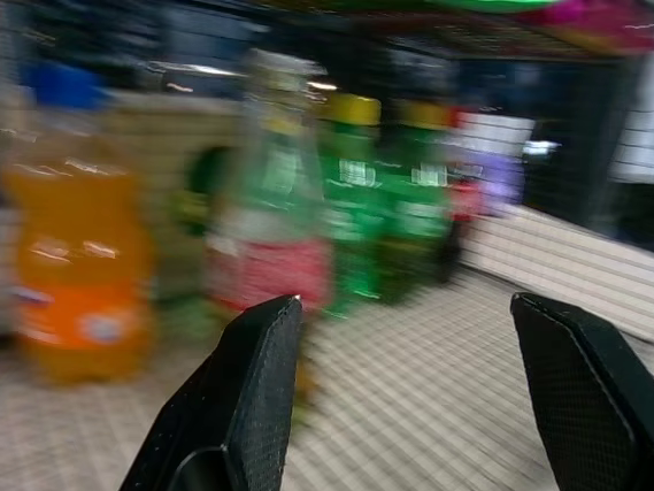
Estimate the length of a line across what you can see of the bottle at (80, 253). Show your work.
Real size ≈ 15.3 cm
Edges: (64, 66), (91, 379)
Apparent size = √((91 − 64)² + (379 − 66)²) = 314 px
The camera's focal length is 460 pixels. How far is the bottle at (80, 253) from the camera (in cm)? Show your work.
Depth = focal length × real size ÷ apparent size = 460 × 15.3 ÷ 314 = 22.4 cm
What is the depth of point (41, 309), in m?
0.219
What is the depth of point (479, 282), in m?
0.452
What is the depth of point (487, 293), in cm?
43.0
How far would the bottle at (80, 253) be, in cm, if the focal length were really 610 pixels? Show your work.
Depth = focal length × real size ÷ apparent size = 610 × 15.3 ÷ 314 = 29.7 cm
